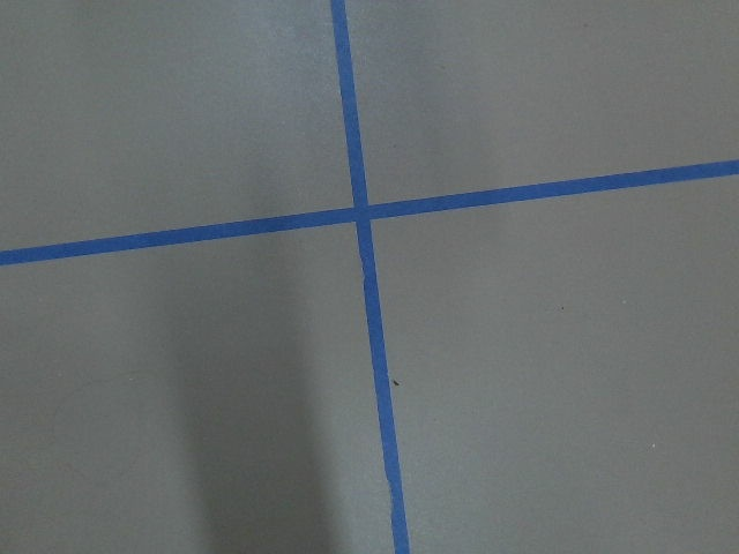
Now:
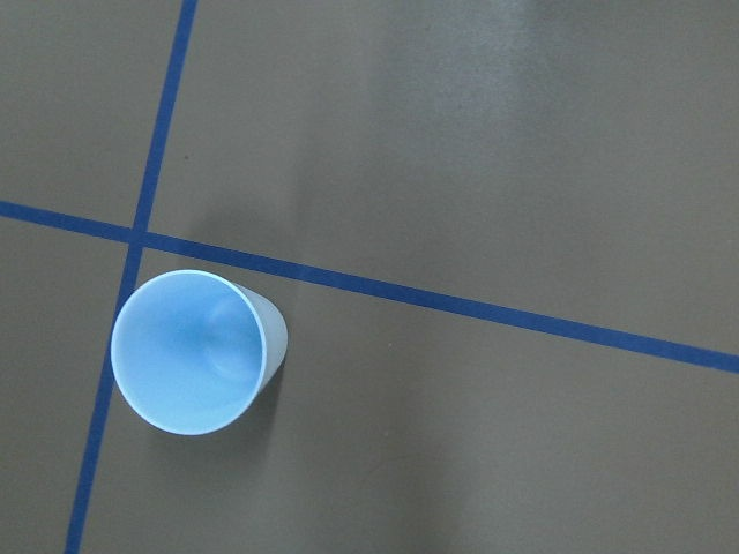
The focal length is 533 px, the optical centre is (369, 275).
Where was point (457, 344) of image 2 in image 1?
[86, 275]
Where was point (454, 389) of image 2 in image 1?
[96, 313]
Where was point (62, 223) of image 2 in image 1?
out of view
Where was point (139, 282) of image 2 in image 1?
out of view
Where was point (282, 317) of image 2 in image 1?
out of view
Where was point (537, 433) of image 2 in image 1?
[176, 325]
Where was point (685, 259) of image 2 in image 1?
[247, 141]
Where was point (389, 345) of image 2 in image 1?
[30, 296]
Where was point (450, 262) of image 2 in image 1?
[58, 208]
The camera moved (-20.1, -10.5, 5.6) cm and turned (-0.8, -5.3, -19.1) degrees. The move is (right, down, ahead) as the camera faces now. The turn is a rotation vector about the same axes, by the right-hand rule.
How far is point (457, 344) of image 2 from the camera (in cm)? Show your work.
In image 1: (86, 275)
Lens distortion: small
Without the rotation = (86, 275) rotated by (0.8, 5.3, 19.1) degrees = (161, 187)
Disparity in x = 161 - 457 = -296 px
Pixels from centre = 161 - 369 = -208 px
Depth = (focal length * move right - pixels from centre * move ahead) / disparity = (533 * (-20.1) - (-208) * 5.6) / (-296) = (-10713.3 - (-1164.8)) / (-296) = -9548.5 / (-296) = 32.3 cm
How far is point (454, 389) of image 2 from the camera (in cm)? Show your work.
In image 1: (96, 313)
Lens distortion: small
Without the rotation = (96, 313) rotated by (0.8, 5.3, 19.1) degrees = (158, 225)
Disparity in x = 158 - 454 = -296 px
Pixels from centre = 158 - 369 = -211 px
Depth = (focal length * move right - pixels from centre * move ahead) / disparity = (533 * (-20.1) - (-211) * 5.6) / (-296) = (-10713.3 - (-1181.6)) / (-296) = -9531.7 / (-296) = 32.2 cm
